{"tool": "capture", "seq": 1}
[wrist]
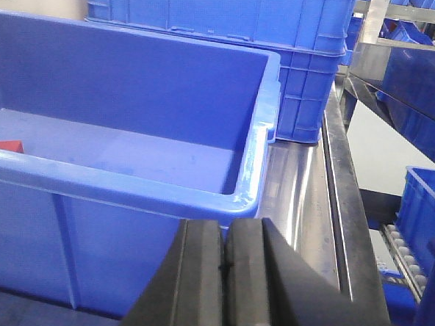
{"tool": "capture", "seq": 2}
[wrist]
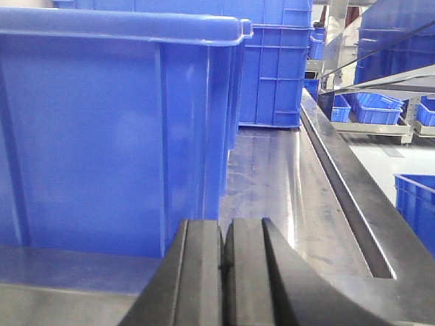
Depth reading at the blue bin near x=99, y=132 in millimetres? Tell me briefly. 230 mm.
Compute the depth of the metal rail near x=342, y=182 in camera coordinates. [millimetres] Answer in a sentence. That's 379 mm.
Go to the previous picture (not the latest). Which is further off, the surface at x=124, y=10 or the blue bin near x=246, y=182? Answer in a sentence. The surface at x=124, y=10 is further away.
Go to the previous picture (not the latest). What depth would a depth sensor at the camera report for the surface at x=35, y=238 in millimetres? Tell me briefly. Roughly 294 mm from the viewpoint.
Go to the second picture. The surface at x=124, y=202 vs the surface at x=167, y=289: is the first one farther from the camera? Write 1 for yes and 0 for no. 1
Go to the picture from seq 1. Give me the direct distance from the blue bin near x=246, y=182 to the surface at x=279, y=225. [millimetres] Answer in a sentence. They're about 240 mm apart.
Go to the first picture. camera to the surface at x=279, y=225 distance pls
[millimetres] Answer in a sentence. The surface at x=279, y=225 sits about 469 mm away.
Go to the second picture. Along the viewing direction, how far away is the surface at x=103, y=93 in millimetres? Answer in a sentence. I'd say 220 mm.
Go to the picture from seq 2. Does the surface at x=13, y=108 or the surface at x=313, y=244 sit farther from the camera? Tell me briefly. The surface at x=313, y=244.
